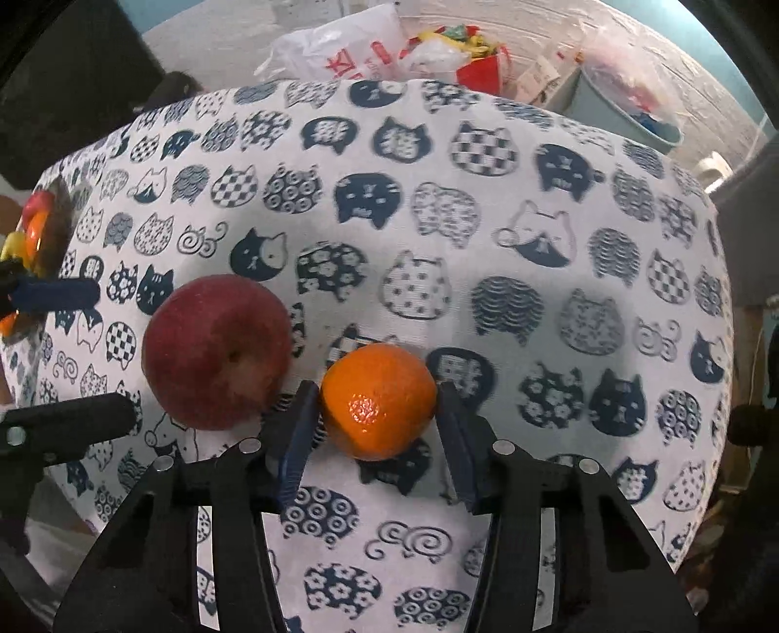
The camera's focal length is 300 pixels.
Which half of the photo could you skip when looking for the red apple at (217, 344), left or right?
right
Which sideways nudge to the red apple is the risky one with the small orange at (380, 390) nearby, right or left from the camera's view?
right
